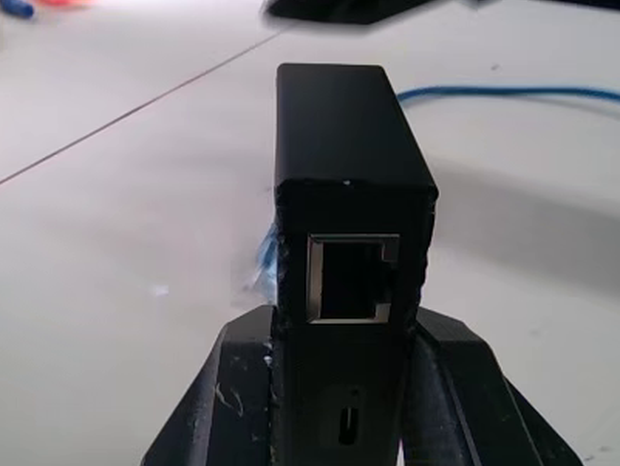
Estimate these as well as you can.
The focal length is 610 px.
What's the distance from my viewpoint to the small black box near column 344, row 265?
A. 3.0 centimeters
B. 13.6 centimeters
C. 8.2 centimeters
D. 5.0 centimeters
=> C
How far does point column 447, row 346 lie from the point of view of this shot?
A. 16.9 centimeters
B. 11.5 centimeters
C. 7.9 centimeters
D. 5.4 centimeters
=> C
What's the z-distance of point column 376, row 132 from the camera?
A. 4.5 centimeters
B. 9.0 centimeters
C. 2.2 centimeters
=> B
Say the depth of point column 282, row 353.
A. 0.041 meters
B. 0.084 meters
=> B
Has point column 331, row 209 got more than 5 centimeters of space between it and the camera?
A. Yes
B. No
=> A
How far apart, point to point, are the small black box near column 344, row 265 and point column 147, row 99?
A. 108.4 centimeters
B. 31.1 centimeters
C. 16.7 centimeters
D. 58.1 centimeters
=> B
